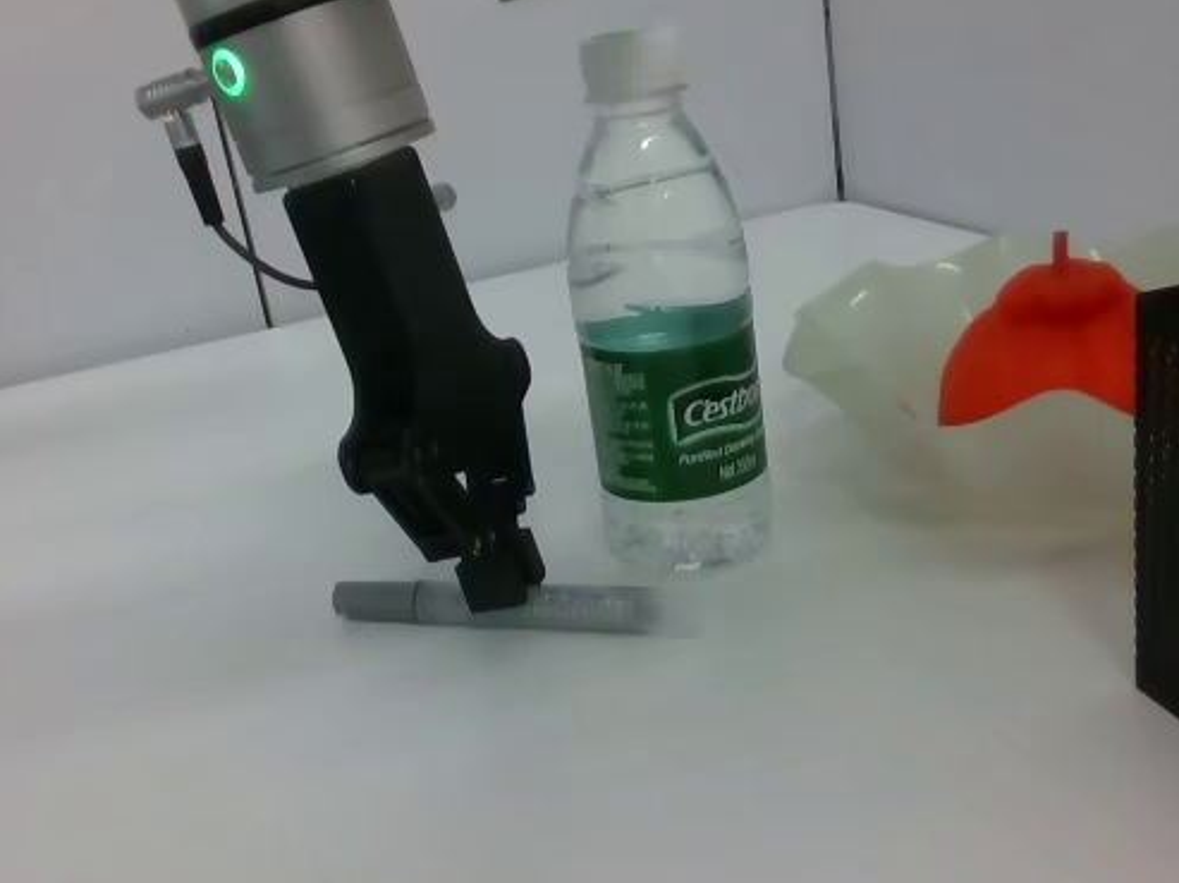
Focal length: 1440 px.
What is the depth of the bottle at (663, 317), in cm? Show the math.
True size ≈ 17.7 cm
Opposite edges: (634, 31), (689, 571)
Size in pixels = sqrt((689 - 634)^2 + (571 - 31)^2) = 543 px
Depth = focal length * true size / size in pixels = 1440 * 17.7 / 543 = 46.9 cm
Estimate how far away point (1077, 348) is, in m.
0.500
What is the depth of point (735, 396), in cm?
47.6
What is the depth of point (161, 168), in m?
0.857
